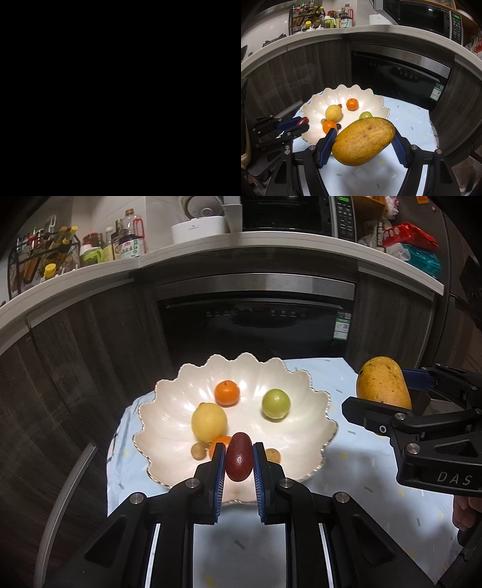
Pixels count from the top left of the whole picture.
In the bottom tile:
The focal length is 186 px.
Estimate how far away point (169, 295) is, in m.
0.47
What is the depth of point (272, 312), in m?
0.46
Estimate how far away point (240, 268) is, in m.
0.39
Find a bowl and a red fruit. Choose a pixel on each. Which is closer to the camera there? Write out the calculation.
Bowl: pixel (300, 437), depth ≈ 26.3 cm
Red fruit: pixel (239, 456), depth ≈ 11.0 cm
Comparison: 11.0 < 26.3
Closer to the camera: red fruit
